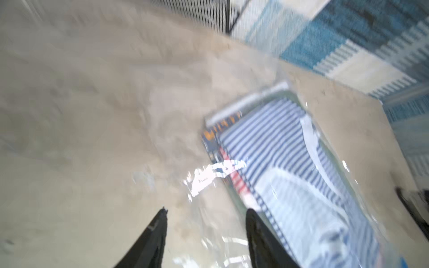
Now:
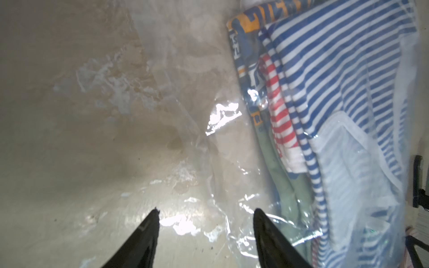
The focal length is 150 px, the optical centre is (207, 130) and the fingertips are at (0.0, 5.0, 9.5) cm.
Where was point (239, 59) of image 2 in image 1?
[209, 151]
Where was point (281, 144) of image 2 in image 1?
[239, 193]
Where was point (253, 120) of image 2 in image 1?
[224, 182]
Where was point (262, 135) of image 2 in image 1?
[231, 190]
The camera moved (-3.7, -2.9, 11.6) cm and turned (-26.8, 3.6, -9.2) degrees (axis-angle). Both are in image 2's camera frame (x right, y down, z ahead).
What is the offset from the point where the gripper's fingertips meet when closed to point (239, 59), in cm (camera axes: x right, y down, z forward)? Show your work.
In image 1: (209, 151)
Lens distortion: small
Corrected for the turn = (209, 151) rotated by (26.8, -3.6, 9.2) degrees = (202, 78)
Disparity in x = 202 - 239 = -37 px
Pixels from centre = 202 - 207 = -5 px
Depth = (focal length * move right - pixels from centre * move ahead) / disparity = (150 * (-3.7) - (-5) * 11.6) / (-37) = (-555 - (-58)) / (-37) = -497 / (-37) = 13.4 cm
Right of the camera ~ 2.8 cm
Down from the camera ~ -5.9 cm
Offset = (right, down, depth) - fingertips = (2.8, -5.9, 13.4) - (0.0, 5.0, 9.5) = (2.8, -10.9, 3.9) cm
Between the fingers? no
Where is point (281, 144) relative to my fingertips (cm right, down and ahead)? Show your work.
In image 1: (239, 193)
Lens distortion: small
Corrected for the turn = (239, 193) rotated by (26.8, -3.6, 9.2) degrees = (223, 123)
Disparity in x = 223 - 281 = -58 px
Pixels from centre = 223 - 207 = 16 px
Depth = (focal length * move right - pixels from centre * move ahead) / disparity = (150 * (-3.7) - 16 * 11.6) / (-58) = (-555 - 185.6) / (-58) = -740.6 / (-58) = 12.8 cm
Right of the camera = (x - centre x) * depth / focal length = (281 - 207) * 12.8 / 150 = 6.3 cm
Down from the camera = (y - centre y) * depth / focal length = (144 - 130) * 12.8 / 150 = 1.2 cm
Offset = (right, down, depth) - fingertips = (6.3, 1.2, 12.8) - (0.0, 5.0, 9.5) = (6.3, -3.8, 3.3) cm
Between the fingers? no
